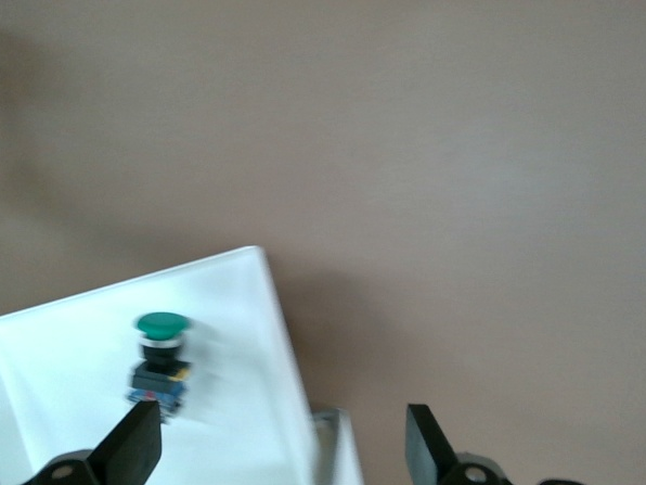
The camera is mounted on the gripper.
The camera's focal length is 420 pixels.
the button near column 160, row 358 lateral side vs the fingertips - Left.
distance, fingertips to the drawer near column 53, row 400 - 341 mm.
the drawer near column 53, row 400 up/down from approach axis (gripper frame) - Down by 99 mm.
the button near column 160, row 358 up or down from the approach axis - Down.
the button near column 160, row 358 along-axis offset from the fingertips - 172 mm.
